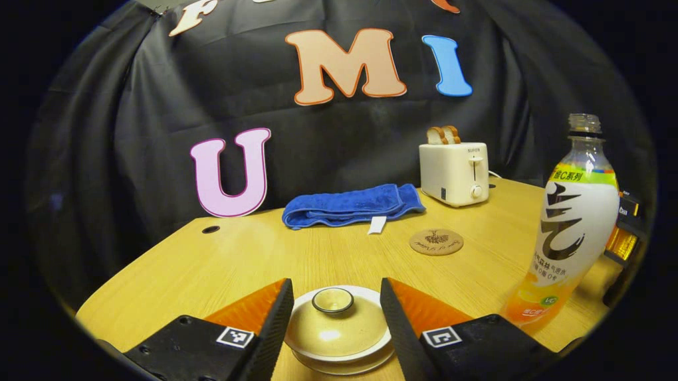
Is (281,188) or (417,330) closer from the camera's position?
(417,330)

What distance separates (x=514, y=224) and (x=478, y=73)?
1.954 feet

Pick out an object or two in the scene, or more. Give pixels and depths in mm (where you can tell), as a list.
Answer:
- white toaster (453, 172): 416 mm
- folded blue towel (351, 205): 495 mm
- round brown coaster (436, 242): 318 mm
- uncapped water bottle (567, 226)
- saucer (344, 364)

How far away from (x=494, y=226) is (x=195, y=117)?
2.728 feet

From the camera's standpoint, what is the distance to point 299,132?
0.566m

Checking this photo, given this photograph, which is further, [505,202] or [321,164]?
[321,164]

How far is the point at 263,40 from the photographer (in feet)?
1.506

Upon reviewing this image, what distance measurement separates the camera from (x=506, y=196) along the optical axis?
1.506 ft

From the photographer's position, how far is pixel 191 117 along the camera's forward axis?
1.648 ft

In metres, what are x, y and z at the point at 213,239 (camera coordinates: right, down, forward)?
(-0.287, 0.130, 0.416)

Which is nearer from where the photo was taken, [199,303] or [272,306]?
[272,306]

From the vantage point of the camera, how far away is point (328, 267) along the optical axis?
0.301m

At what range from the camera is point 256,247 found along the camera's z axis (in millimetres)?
378

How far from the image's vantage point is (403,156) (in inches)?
23.10

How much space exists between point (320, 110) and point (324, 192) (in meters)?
0.268

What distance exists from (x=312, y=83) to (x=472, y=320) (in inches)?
24.22

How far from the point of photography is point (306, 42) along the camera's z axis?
0.469m

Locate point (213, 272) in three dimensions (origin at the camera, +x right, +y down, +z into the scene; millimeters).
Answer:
(-209, 155, 284)
